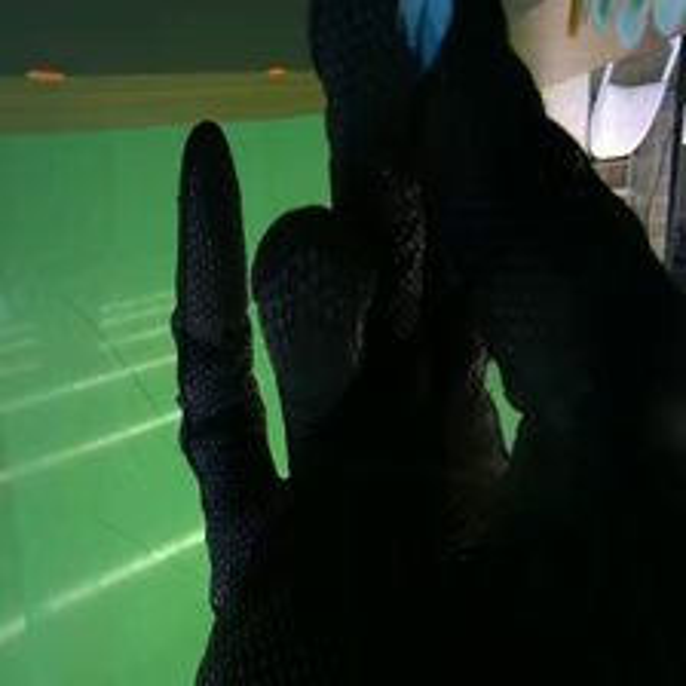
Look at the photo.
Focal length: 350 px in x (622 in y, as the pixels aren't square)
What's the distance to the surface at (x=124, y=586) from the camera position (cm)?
72.7 centimeters.
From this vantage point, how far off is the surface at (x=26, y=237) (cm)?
59.8 centimeters.
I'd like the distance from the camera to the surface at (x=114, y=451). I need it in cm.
69.0 centimeters.
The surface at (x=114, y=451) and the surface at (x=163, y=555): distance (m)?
0.164 meters.
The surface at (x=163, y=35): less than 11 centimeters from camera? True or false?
False.
